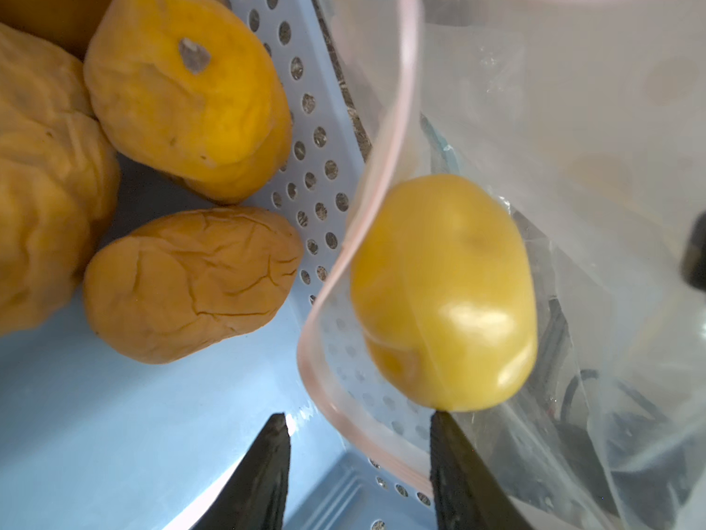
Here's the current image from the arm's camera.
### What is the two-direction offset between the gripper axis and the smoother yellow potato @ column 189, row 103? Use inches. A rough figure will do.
2 in left, 3 in up

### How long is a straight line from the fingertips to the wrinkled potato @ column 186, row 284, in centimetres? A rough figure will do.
7 cm

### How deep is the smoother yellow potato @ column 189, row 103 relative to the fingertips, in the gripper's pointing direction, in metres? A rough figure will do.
0.04 m

